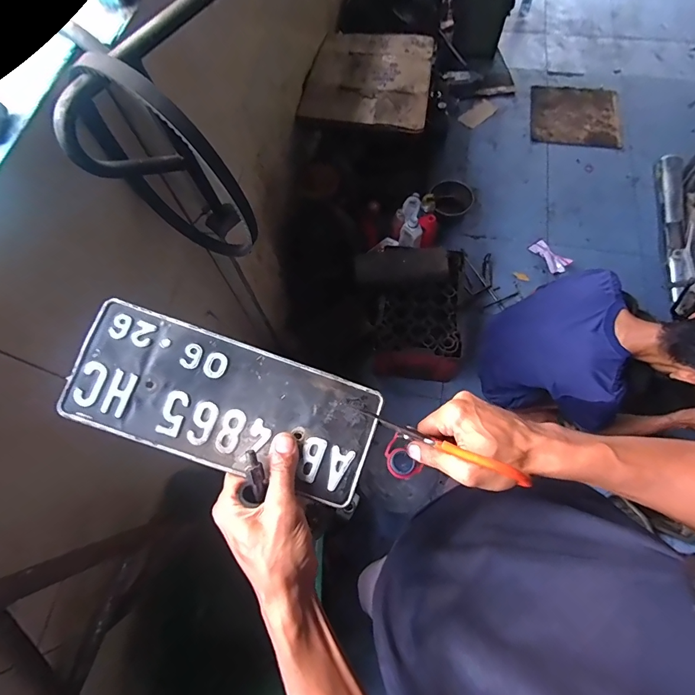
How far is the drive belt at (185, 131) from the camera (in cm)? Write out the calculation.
Edge pixels: (109, 53), (235, 257)
Physical size ≈ 36.9 cm
Size in pixels = √((235 − 109)² + (257 − 53)²) = 240 px
Focal length ≈ 390 px
Depth = focal length × physical size ÷ size in pixels = 390 × 36.9 ÷ 240 = 60.0 cm
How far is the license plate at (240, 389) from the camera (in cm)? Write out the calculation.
Edge pixels: (77, 354), (367, 451)
Physical size ≈ 27.8 cm
Size in pixels = √((367 − 77)² + (451 − 354)²) = 306 px
Depth = focal length × physical size ÷ size in pixels = 390 × 27.8 ÷ 306 = 35.4 cm
